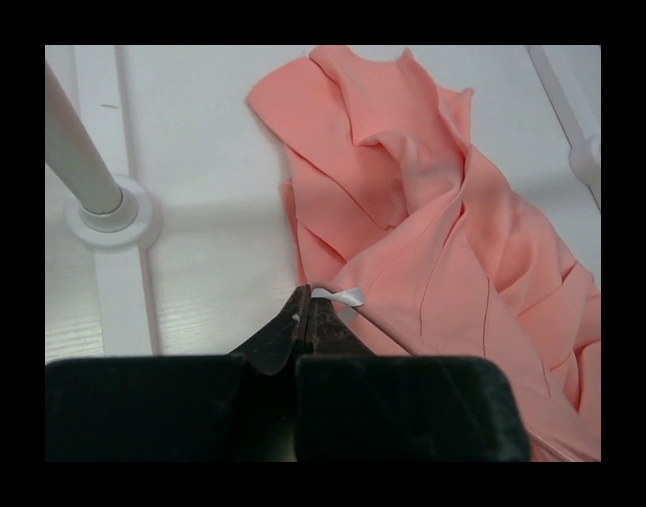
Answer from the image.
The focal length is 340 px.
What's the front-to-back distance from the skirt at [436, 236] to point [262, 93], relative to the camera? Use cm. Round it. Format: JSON {"result_cm": 8}
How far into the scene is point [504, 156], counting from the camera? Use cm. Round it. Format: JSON {"result_cm": 39}
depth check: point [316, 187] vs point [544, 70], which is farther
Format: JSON {"result": "point [544, 70]"}
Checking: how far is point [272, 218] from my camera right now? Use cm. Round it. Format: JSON {"result_cm": 30}
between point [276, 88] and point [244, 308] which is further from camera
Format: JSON {"result": "point [276, 88]"}
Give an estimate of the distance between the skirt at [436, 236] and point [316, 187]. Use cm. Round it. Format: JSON {"result_cm": 11}
